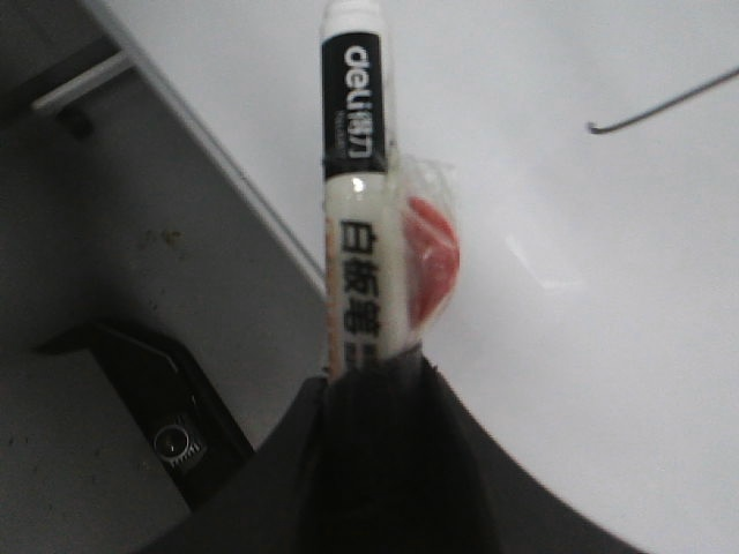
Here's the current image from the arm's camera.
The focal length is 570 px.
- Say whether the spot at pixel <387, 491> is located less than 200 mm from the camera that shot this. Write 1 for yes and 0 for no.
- 1
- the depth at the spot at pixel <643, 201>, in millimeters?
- 254 mm
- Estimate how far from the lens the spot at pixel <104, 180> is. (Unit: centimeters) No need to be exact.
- 113 cm
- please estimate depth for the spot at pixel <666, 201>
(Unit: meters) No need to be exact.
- 0.25 m
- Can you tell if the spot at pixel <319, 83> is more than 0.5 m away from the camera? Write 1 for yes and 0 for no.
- 0
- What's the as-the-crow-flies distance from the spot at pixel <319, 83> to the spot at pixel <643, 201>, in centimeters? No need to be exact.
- 19 cm
